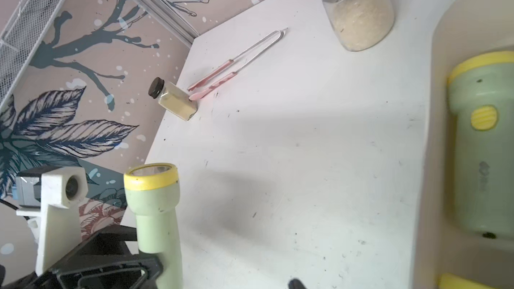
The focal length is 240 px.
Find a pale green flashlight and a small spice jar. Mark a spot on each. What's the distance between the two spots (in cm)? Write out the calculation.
Pale green flashlight: at (150, 181), depth ≈ 19.1 cm
Small spice jar: at (172, 98), depth ≈ 52.7 cm
Offset across the image ≈ 14.0 cm
Depth offset = 52.7 - 19.1 = 33.6 cm
Straight-line distance = √(offset across the image² + depth offset²) = √(14.0² + 33.6²) = 36.4 cm
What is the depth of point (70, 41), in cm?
60.5
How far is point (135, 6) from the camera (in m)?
0.693
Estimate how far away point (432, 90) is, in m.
0.170
